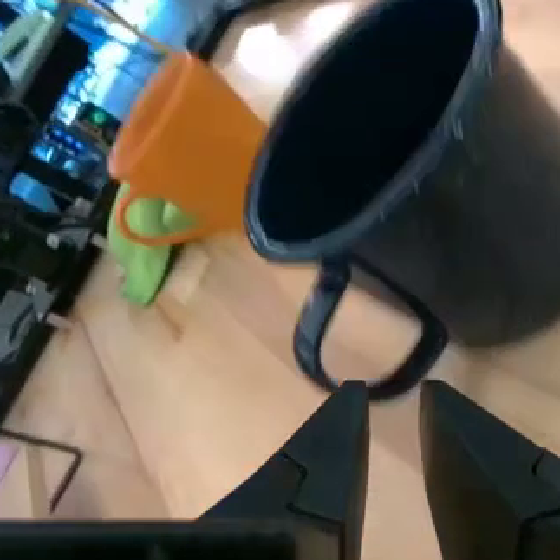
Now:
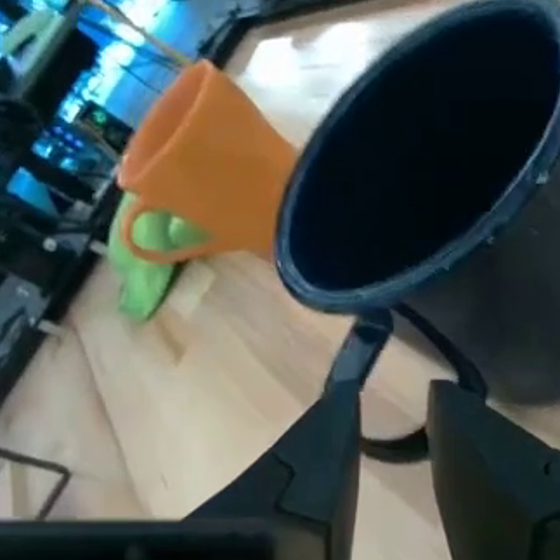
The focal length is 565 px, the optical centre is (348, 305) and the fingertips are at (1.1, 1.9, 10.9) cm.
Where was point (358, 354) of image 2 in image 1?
[320, 305]
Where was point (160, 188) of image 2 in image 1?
[149, 174]
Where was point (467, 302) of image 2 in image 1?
[417, 250]
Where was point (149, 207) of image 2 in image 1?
[141, 193]
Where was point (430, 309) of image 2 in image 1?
[382, 258]
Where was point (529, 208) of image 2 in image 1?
[450, 156]
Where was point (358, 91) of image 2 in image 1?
[320, 67]
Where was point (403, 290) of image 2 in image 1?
[352, 238]
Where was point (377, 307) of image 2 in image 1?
[329, 256]
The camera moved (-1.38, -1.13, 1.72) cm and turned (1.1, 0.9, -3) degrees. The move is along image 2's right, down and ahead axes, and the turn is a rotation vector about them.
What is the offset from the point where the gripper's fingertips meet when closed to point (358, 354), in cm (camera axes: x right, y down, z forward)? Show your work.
Same point in image 1: (320, 305)
Lens distortion: small
With the camera's turn undone = (320, 305) rotated by (-1.1, -0.9, 3) degrees = (311, 314)
Shift in x = 311 - 358 = -47 px
Pixels from centre = 311 - 348 = -37 px
Depth = (focal length * move right - pixels from centre * move ahead) / shift = (565 * (-1.38) - (-37) * 1.72) / (-47) = (-779.7 - (-63.64)) / (-47) = -716.06 / (-47) = 15.2 cm
Right of the camera = (x - centre x) * depth / focal length = (358 - 348) * 15.2 / 565 = 0.3 cm
Down from the camera = (y - centre y) * depth / focal length = (354 - 305) * 15.2 / 565 = 1.3 cm
From the fingertips = (right, down, depth) - fingertips = (0.3, 1.3, 15.2) - (1.1, 1.9, 10.9) = (-0.8, -0.6, 4.3) cm
Would the fingertips close on that exact spot? no
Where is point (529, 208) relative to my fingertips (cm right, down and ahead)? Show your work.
Same point in image 1: (450, 156)
Lens distortion: small
With the camera's turn undone = (450, 156) rotated by (-1.1, -0.9, 3) degrees = (448, 173)
Shift in x = 448 - 529 = -81 px
Pixels from centre = 448 - 348 = 100 px
Depth = (focal length * move right - pixels from centre * move ahead) / shift = (565 * (-1.38) - 100 * 1.72) / (-81) = (-779.7 - 172) / (-81) = -951.7 / (-81) = 11.7 cm
Right of the camera = (x - centre x) * depth / focal length = (529 - 348) * 11.7 / 565 = 3.7 cm
Down from the camera = (y - centre y) * depth / focal length = (208 - 305) * 11.7 / 565 = -2.0 cm
From the fingertips = (right, down, depth) - fingertips = (3.7, -2.0, 11.7) - (1.1, 1.9, 10.9) = (2.6, -3.9, 0.8) cm
Would the fingertips close on that exact spot? no
